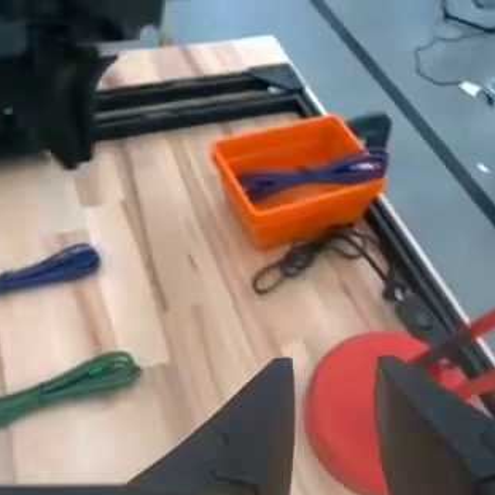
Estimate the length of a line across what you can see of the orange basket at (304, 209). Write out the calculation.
True size ≈ 12.6 cm
Edge pixels: (287, 124), (316, 235)
Size in pixels = √((316 − 287)² + (235 − 124)²) = 115 px
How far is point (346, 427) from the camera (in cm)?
41.4
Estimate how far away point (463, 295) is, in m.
1.65
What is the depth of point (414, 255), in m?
0.54
